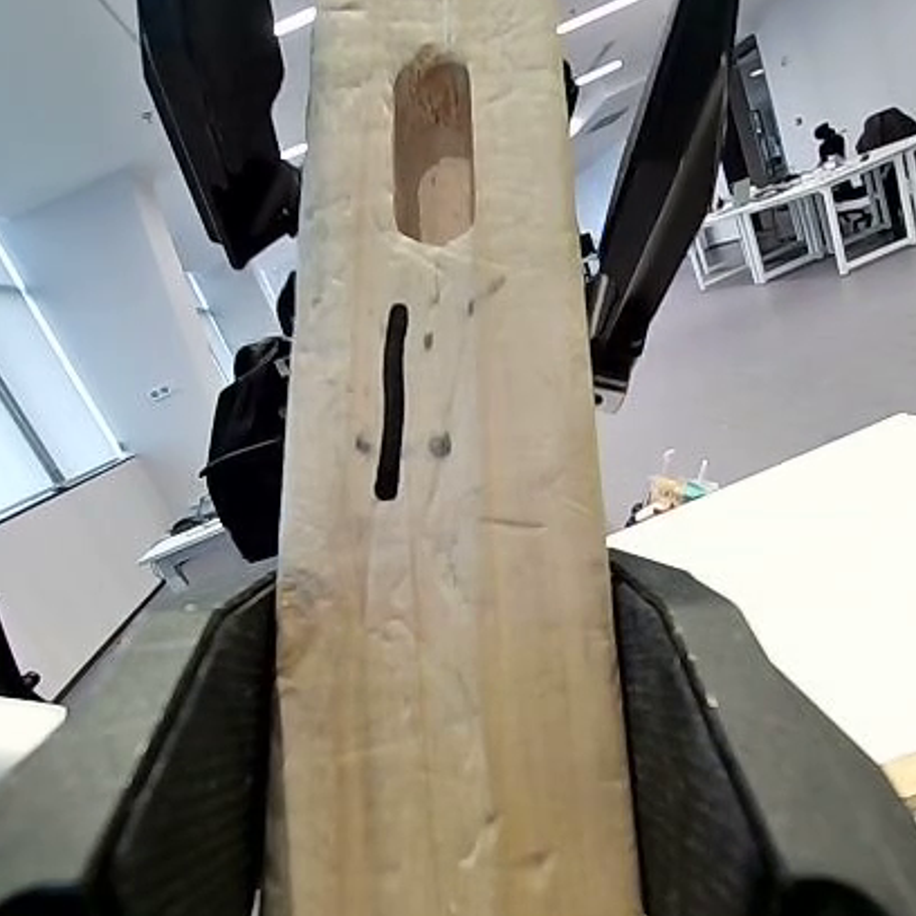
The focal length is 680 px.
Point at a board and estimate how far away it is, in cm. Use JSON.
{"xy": [452, 881], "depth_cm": 7.3}
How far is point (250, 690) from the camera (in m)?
0.074
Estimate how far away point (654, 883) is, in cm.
6.9
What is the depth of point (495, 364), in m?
0.085
